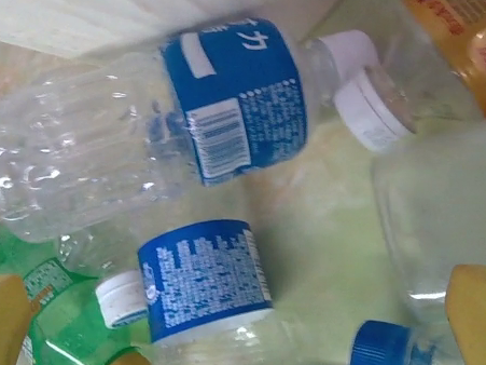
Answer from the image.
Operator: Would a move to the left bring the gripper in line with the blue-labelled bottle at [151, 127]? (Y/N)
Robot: Y
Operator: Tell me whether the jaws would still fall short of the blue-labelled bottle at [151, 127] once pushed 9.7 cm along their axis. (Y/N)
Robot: N
